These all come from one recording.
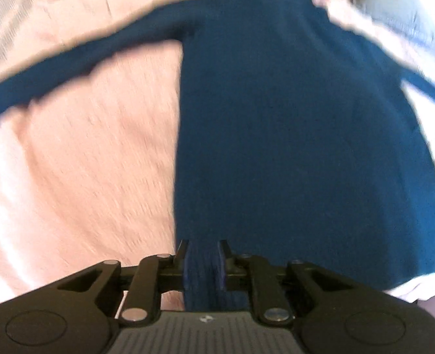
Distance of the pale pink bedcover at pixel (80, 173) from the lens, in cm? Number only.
22.5
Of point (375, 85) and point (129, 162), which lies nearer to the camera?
point (129, 162)
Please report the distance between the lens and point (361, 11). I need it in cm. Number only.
50.2
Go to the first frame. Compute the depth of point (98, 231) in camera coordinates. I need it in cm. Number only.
20.3
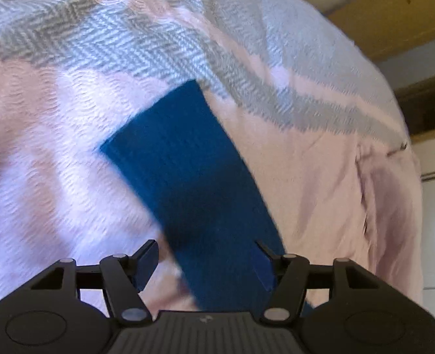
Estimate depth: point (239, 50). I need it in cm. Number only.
25.1
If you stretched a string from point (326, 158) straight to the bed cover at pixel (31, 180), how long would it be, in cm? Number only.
35.3
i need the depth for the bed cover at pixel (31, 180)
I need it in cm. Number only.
11.2
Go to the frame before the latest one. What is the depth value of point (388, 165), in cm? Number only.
28.3
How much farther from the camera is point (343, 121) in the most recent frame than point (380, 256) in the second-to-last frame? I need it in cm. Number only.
16.5
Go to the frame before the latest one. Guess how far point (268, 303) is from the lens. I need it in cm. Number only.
6.5
